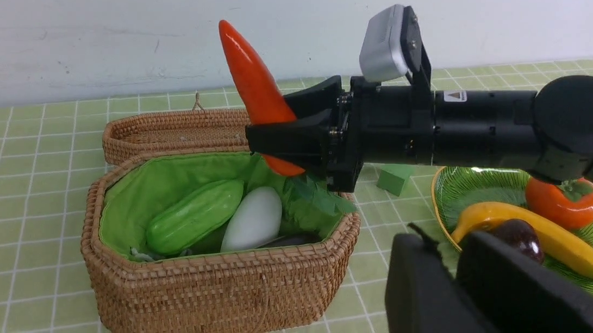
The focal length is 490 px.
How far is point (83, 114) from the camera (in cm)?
76.5
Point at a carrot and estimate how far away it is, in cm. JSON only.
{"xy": [268, 108], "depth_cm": 38.9}
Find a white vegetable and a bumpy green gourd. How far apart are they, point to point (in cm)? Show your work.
White vegetable: at (256, 220), depth ≈ 54.0 cm
Bumpy green gourd: at (205, 209), depth ≈ 52.9 cm
Offset across the image ≈ 5.7 cm
Depth offset = 54.0 − 52.9 = 1.1 cm
Distance = √(offset across the image² + depth offset²) = √(5.7² + 1.1²) = 5.8 cm
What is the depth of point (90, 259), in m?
0.434
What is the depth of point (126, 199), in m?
0.508
